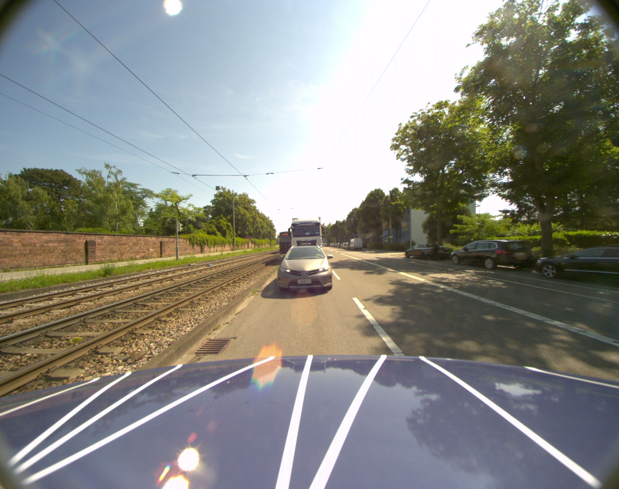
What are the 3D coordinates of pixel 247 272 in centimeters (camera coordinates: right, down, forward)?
(-376, 152, 1286)

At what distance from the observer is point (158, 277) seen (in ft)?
36.4

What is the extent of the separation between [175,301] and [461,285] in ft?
31.6

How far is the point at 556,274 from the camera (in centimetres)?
870

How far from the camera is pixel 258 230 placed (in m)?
77.6

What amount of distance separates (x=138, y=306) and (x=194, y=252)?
2318cm

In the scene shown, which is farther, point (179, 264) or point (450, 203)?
point (450, 203)

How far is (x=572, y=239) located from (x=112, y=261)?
32.1 m

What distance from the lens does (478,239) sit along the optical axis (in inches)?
842

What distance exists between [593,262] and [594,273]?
0.44 meters

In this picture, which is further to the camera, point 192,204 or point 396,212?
point 192,204

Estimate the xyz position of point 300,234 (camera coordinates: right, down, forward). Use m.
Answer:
(-0.88, -1.09, 18.51)

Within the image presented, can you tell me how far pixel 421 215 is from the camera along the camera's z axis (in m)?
38.4

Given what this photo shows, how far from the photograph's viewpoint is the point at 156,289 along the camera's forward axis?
27.2 feet

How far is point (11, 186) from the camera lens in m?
31.2

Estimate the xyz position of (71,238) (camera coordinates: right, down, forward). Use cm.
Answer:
(-1450, -50, 1320)

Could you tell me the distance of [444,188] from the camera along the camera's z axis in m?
21.5

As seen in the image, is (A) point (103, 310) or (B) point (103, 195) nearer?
(A) point (103, 310)

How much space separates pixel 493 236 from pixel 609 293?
18838 mm

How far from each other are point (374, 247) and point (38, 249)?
148 feet

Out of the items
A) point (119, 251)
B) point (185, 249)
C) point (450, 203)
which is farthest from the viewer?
point (185, 249)

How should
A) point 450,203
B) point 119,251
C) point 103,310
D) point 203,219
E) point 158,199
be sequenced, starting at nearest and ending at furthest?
point 103,310
point 119,251
point 450,203
point 158,199
point 203,219

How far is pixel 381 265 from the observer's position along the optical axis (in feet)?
46.4
